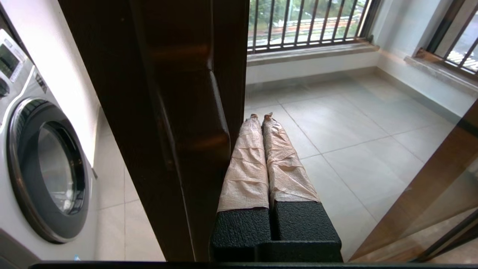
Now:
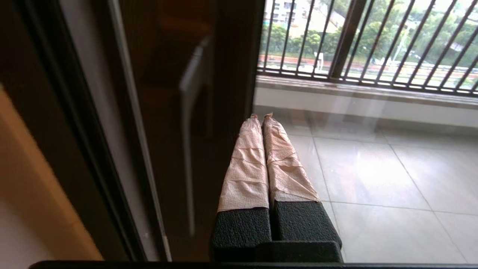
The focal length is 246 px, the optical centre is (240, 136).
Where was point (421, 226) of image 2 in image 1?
[314, 170]
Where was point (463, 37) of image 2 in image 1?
out of view
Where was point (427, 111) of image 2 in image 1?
[304, 66]
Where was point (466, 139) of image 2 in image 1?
[339, 83]
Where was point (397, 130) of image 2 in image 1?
[285, 89]
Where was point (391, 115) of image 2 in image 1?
[278, 76]
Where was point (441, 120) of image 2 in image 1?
[318, 71]
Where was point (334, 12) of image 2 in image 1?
out of view
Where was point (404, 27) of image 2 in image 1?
out of view
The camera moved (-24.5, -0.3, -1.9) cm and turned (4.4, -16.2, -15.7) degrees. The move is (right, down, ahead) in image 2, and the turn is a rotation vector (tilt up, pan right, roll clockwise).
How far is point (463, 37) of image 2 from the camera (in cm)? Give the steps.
Match in image 1: out of view, so can't triangulate
Depth: about 199.3 cm
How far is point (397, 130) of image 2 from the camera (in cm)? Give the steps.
Match in image 1: (285, 89)
Lens distortion: small
Corrected for the turn = (285, 89) rotated by (-4.4, 16.2, 15.7) degrees = (371, 130)
Shift in x = 371 - 397 = -26 px
Pixels from centre = 371 - 240 = 131 px
Depth = (focal length * move right - pixels from centre * move ahead) / shift = (246 * (-24.5) - 131 * (-1.9)) / (-26) = (-6027 - (-248.9)) / (-26) = -5778.1 / (-26) = 222.2 cm
